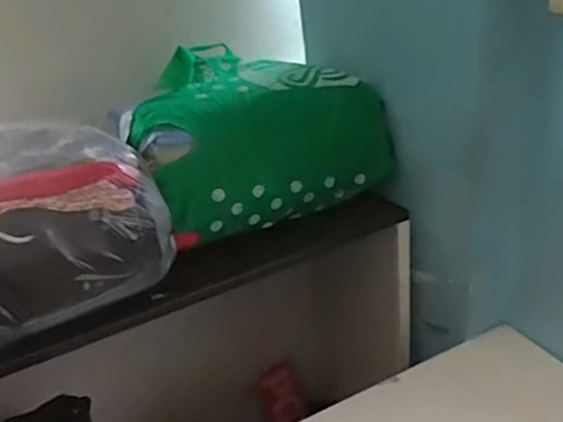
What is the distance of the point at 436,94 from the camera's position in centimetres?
77.9

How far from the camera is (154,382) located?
39.74 inches

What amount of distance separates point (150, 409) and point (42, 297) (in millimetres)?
492

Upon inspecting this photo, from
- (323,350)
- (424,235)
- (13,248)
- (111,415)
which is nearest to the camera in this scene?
(13,248)

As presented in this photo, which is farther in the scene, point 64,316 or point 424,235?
point 424,235

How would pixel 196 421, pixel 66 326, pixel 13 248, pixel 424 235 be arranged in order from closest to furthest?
pixel 13 248
pixel 66 326
pixel 424 235
pixel 196 421

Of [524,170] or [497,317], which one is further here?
[497,317]

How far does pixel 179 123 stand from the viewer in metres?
0.73

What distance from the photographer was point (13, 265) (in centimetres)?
58.7

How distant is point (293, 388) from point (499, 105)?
0.80m

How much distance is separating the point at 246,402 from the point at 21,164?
2.469 feet

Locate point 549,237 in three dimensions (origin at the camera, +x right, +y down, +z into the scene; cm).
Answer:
(39.0, 3.9, 83.0)

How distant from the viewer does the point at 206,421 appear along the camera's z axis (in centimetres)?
113.7

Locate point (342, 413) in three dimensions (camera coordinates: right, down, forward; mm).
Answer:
(85, 282, 793)

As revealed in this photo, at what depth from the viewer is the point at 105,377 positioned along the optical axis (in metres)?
0.92

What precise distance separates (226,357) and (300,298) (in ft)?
0.69

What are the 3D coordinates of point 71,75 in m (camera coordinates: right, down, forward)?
(-0.310, -0.200, 0.843)

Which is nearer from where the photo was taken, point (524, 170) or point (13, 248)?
point (13, 248)

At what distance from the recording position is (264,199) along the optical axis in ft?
2.63

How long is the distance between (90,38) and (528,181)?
66.1 centimetres

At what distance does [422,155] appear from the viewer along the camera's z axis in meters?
0.81

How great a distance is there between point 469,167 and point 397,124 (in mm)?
118

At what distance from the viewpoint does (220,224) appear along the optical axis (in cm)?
77.1
